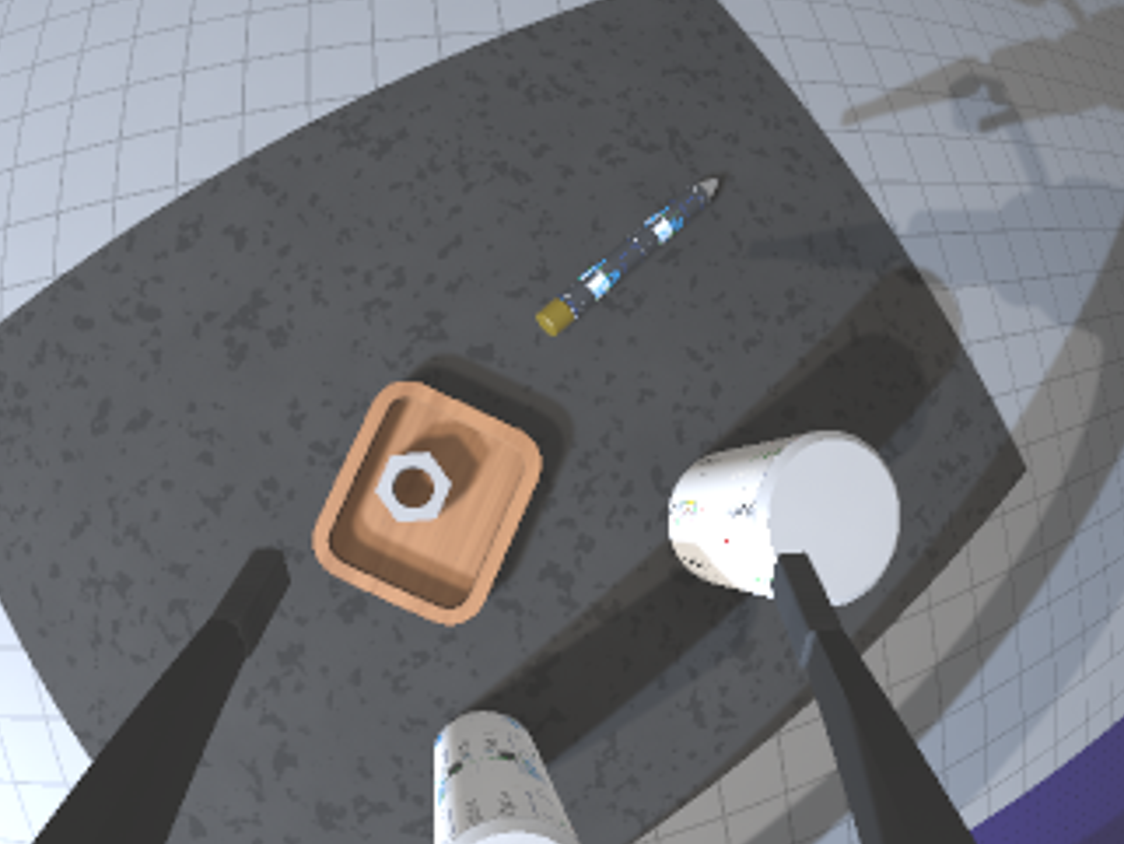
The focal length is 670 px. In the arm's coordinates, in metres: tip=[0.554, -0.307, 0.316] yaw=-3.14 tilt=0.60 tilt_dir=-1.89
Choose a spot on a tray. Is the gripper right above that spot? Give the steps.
Tray: at (467, 527)
Where the gripper would land if it went straight down: (468, 529)
Offset right in the picture ~ 0.000 m
Offset up in the picture ~ 0.001 m
Picture right, in the arm's axes = (cos(yaw), sin(yaw)) = (cos(-3.14), sin(-3.14)) = (-1.000, -0.002)
Picture up, in the arm's axes = (-sin(yaw), cos(yaw)) = (0.002, -1.000)
Move = offset right * picture right + offset up * picture up = 0.000 * (-1.000, -0.002) + 0.001 * (0.002, -1.000) = (0.000, -0.001) m
New position = tip + move = (0.554, -0.307) + (0.000, -0.001) = (0.554, -0.308) m
Distance to move = sqrt(0.000**2 + (-0.001)**2) = 0.001 m
Lined up (within 0.02 m)? 0.001 < 0.02, so yes
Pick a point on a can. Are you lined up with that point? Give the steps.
Can: at (502, 831)
Where the gripper would land if it went straight down: (468, 529)
Offset right in the picture ~ 0.004 m
Offset up in the picture ~ -0.099 m
Picture right, in the arm's axes = (cos(yaw), sin(yaw)) = (cos(-3.14), sin(-3.14)) = (-1.000, -0.002)
Picture up, in the arm's axes = (-sin(yaw), cos(yaw)) = (0.002, -1.000)
Move = offset right * picture right + offset up * picture up = 0.004 * (-1.000, -0.002) + (-0.099) * (0.002, -1.000) = (-0.004, 0.099) m
New position = tip + move = (0.554, -0.307) + (-0.004, 0.099) = (0.550, -0.208) m
Distance to move = sqrt((-0.004)**2 + 0.099**2) = 0.099 m
Lined up (within 0.02 m)? 0.099 >= 0.02, so no
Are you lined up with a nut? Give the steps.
Nut: at (386, 488)
Where the gripper would land if it went straight down: (468, 529)
Offset right in the picture ~ -0.040 m
Offset up in the picture ~ 0.019 m
Picture right, in the arm's axes = (cos(yaw), sin(yaw)) = (cos(-3.14), sin(-3.14)) = (-1.000, -0.002)
Picture up, in the arm's axes = (-sin(yaw), cos(yaw)) = (0.002, -1.000)
Move = offset right * picture right + offset up * picture up = -0.040 * (-1.000, -0.002) + 0.019 * (0.002, -1.000) = (0.040, -0.019) m
New position = tip + move = (0.554, -0.307) + (0.040, -0.019) = (0.594, -0.326) m
Distance to move = sqrt(0.040**2 + (-0.019)**2) = 0.044 m
Lined up (within 0.02 m)? 0.044 >= 0.02, so no
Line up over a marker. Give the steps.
Marker: at (625, 257)
Where the gripper would land if it went straight down: (468, 529)
Offset right in the picture ~ 0.081 m
Offset up in the picture ~ 0.145 m
Picture right, in the arm's axes = (cos(yaw), sin(yaw)) = (cos(-3.14), sin(-3.14)) = (-1.000, -0.002)
Picture up, in the arm's axes = (-sin(yaw), cos(yaw)) = (0.002, -1.000)
Move = offset right * picture right + offset up * picture up = 0.081 * (-1.000, -0.002) + 0.145 * (0.002, -1.000) = (-0.081, -0.145) m
New position = tip + move = (0.554, -0.307) + (-0.081, -0.145) = (0.473, -0.452) m
Distance to move = sqrt((-0.081)**2 + (-0.145)**2) = 0.166 m
Lined up to begin with (within 0.02 m)? 0.166 >= 0.02, so no
